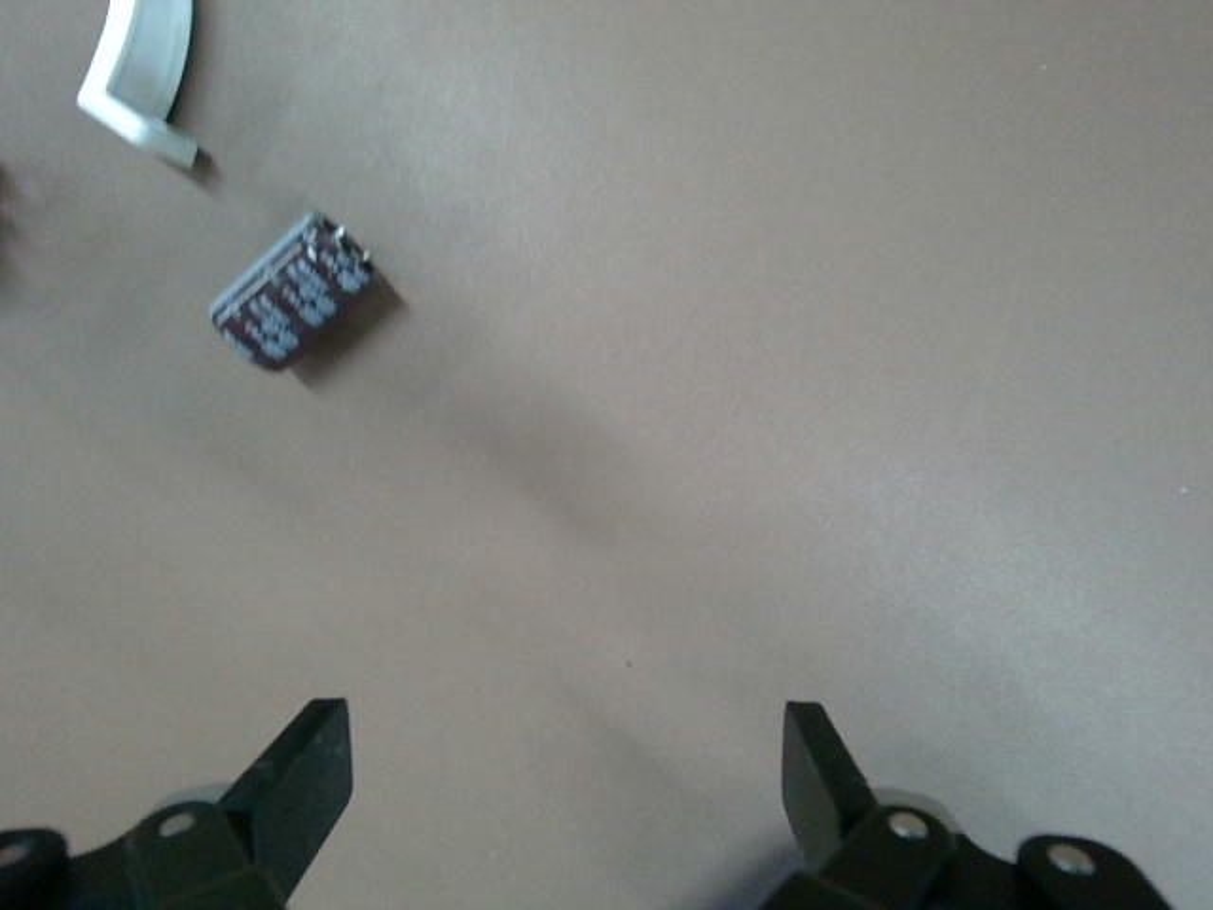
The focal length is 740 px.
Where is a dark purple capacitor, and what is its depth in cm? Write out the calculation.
Position in the image: (294, 292)
Opposite edges: (257, 257), (327, 327)
Span in the image = √((327 - 257)² + (327 - 257)²) = 99 px
Physical span ≈ 2.9 cm
Distance from the camera = focal length · physical span / span in the image = 740 · 2.9 / 99 = 21.7 cm
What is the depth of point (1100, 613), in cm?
25.0
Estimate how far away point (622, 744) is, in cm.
26.4
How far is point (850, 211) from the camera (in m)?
0.239
